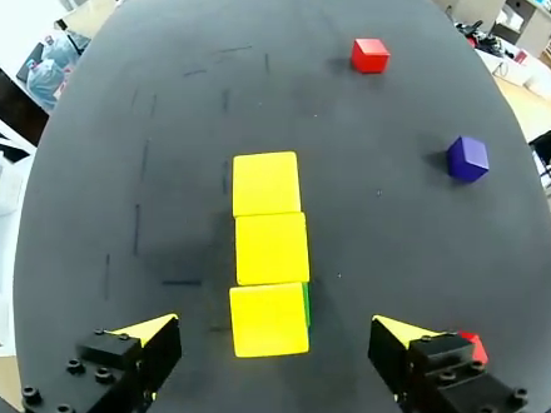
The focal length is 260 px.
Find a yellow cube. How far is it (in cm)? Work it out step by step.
Position in the image: (268, 314)
Opposite edges: (231, 323), (306, 317)
Size in the image = √((306 − 231)² + (323 − 317)²) = 75 px
True size ≈ 3.2 cm
Depth = focal length × true size ÷ size in the image = 260 × 3.2 ÷ 75 = 11.1 cm
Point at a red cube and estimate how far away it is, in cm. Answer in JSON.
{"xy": [368, 55], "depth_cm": 22.2}
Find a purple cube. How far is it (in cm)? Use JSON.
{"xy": [468, 164], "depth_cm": 18.1}
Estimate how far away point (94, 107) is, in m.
0.268
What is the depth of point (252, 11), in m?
0.300
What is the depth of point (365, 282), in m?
0.190
